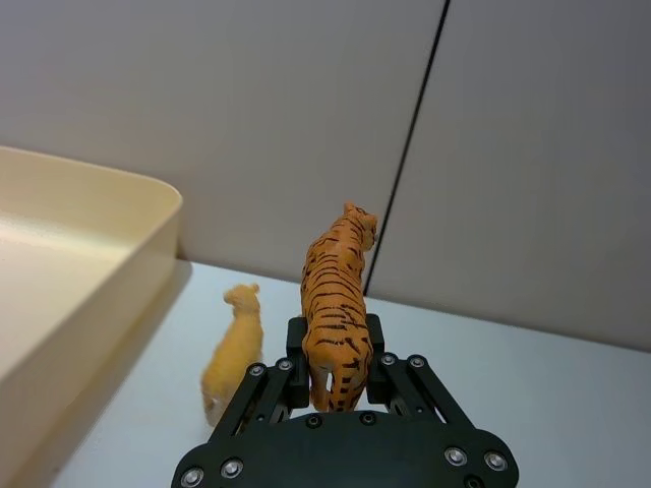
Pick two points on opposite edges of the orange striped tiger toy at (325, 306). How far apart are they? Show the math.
True size: about 2.7 cm
Edge pixels: (302, 305), (366, 308)
Apparent size = sqrt((366 - 302)^2 + (308 - 305)^2) = 64 px
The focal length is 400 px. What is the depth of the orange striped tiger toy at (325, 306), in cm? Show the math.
Depth = focal length * true size / apparent size = 400 * 2.7 / 64 = 16.9 cm
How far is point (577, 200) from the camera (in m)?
0.348
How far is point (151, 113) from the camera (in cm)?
34.5
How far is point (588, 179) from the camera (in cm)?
33.9
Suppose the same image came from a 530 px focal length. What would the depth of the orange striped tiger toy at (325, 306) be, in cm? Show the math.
Depth = focal length * true size / apparent size = 530 * 2.7 / 64 = 22.4 cm
